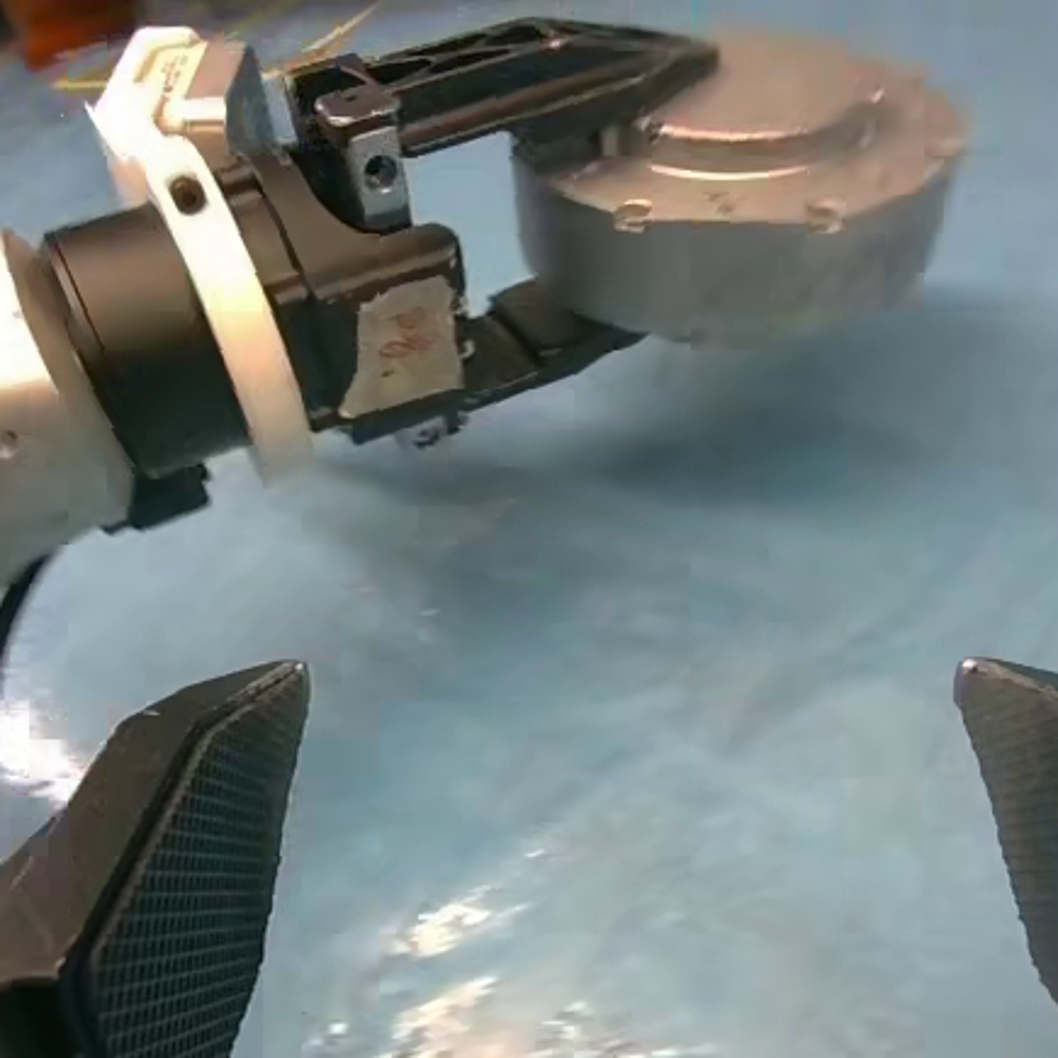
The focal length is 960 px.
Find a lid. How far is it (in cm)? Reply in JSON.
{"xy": [779, 110], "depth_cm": 17.0}
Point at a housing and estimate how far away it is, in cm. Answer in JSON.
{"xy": [728, 266], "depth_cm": 16.8}
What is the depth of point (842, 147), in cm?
17.2
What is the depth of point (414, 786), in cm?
19.9
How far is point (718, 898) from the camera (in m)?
0.17
